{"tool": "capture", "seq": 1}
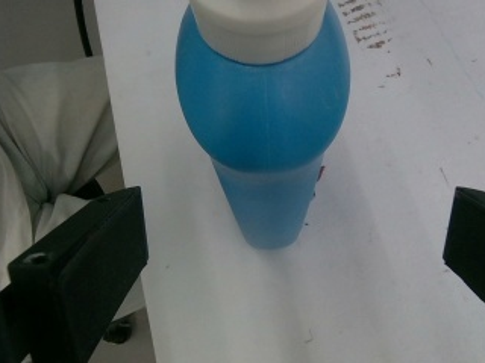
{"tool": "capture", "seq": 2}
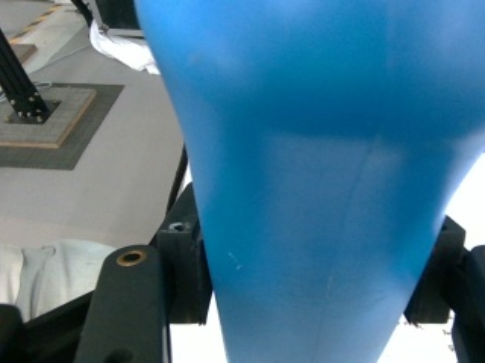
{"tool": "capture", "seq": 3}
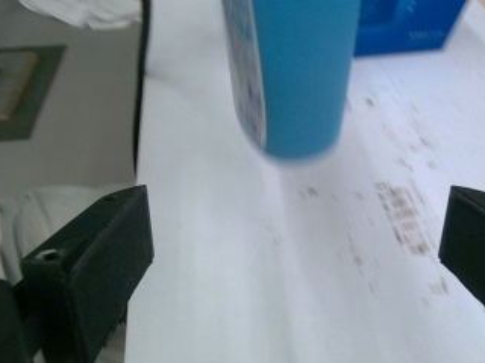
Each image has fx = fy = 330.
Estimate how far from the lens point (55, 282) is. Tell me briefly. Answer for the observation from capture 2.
From the lens, point (55, 282) is about 40.9 centimetres away.
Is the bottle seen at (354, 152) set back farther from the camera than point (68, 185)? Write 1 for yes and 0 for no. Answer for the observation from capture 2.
0
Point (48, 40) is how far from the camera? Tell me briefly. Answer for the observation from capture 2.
The range from the camera to point (48, 40) is 208.1 centimetres.
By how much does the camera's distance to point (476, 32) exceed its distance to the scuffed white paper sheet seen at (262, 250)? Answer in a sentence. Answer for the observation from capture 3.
Relative to the scuffed white paper sheet seen at (262, 250), point (476, 32) is further back by 16.2 centimetres.
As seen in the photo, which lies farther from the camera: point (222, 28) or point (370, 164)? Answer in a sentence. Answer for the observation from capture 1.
Between point (222, 28) and point (370, 164), the one lying at greater depth is point (370, 164).
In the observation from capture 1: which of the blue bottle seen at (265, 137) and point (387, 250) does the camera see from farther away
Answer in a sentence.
Comparing how far the blue bottle seen at (265, 137) and point (387, 250) are from the camera, the farther is point (387, 250).
